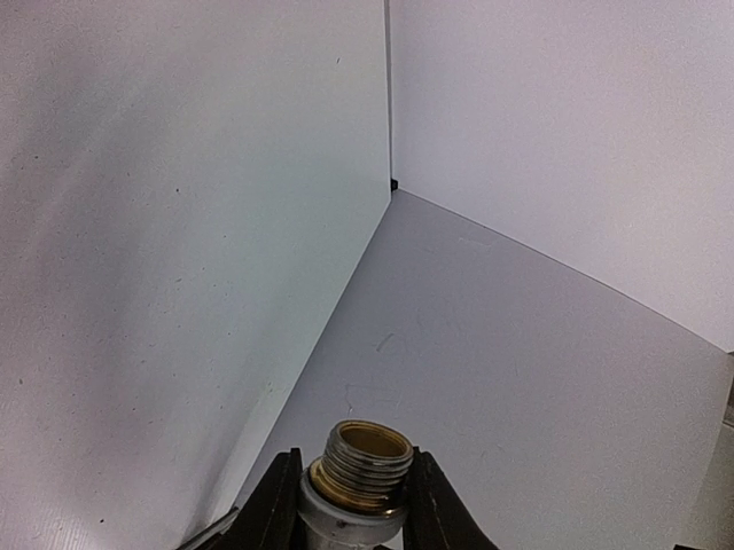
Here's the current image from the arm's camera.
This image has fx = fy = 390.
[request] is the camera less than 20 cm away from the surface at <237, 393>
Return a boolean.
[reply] false
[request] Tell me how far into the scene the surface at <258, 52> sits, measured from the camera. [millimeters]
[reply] about 213 mm
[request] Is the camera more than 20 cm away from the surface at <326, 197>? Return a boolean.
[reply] true
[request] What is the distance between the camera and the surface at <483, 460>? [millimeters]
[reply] about 655 mm
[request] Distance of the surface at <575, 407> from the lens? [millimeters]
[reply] about 665 mm
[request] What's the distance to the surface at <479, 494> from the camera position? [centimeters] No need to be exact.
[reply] about 64 cm
